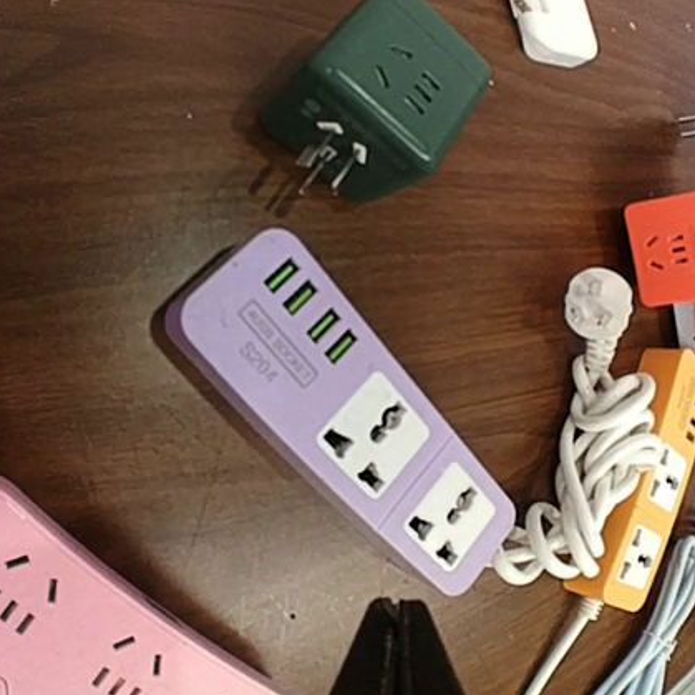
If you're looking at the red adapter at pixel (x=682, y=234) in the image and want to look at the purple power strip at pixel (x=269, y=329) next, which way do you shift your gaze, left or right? left
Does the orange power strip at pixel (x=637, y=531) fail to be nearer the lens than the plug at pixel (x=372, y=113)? yes
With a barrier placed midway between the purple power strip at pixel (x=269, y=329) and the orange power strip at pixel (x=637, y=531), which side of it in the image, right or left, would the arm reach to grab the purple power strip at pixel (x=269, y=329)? left
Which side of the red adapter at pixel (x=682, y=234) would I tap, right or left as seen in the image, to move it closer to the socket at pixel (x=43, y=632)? right
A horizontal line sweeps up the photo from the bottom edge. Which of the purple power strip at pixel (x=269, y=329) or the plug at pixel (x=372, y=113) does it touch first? the purple power strip
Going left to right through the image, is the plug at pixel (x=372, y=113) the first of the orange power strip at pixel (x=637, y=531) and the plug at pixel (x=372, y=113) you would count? yes
